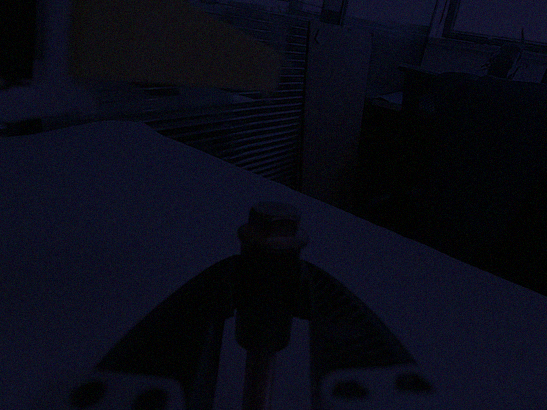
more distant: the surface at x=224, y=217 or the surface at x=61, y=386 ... surface at x=224, y=217
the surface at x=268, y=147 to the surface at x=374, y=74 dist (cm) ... 65.8
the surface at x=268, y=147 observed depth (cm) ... 114.7
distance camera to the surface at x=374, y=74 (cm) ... 153.2
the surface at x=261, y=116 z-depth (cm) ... 109.0
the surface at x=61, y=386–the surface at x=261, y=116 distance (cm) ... 105.7
